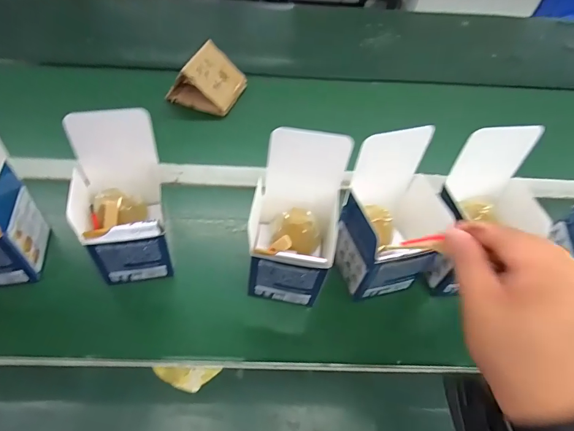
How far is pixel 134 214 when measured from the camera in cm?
40.4

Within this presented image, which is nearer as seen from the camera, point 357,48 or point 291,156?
point 291,156

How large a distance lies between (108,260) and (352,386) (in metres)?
0.290

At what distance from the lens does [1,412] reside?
1.160ft

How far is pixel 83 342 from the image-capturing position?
572 mm

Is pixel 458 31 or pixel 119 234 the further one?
pixel 458 31

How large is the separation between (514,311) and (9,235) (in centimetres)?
44.9

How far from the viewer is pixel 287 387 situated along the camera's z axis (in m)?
0.379

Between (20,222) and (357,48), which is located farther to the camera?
(357,48)

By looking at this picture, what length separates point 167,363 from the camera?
38.2cm

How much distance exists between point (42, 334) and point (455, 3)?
222.1 cm

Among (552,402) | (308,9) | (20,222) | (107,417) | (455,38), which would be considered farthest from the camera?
(308,9)

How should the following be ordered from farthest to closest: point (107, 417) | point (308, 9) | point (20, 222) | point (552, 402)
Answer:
point (308, 9)
point (20, 222)
point (107, 417)
point (552, 402)

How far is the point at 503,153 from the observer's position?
423 millimetres

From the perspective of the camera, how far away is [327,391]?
0.382 m

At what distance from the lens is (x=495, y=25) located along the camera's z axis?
0.922 metres

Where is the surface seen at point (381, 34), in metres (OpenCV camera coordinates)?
(0.216, -0.418, 0.875)

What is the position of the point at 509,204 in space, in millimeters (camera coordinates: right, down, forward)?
(255, -12, 449)

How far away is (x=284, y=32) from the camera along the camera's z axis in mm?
948

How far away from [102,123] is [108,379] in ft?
0.842

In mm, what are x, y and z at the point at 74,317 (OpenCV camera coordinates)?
(-339, 163, 559)

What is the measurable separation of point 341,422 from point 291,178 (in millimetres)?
249

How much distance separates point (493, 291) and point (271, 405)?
0.234 m
